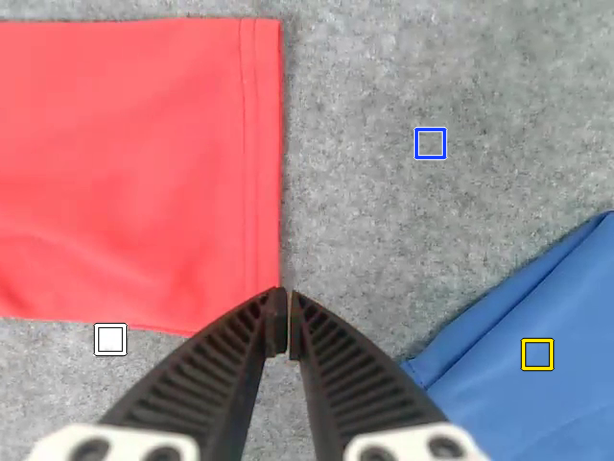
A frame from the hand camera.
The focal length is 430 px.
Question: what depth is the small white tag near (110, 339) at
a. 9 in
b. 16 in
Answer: a

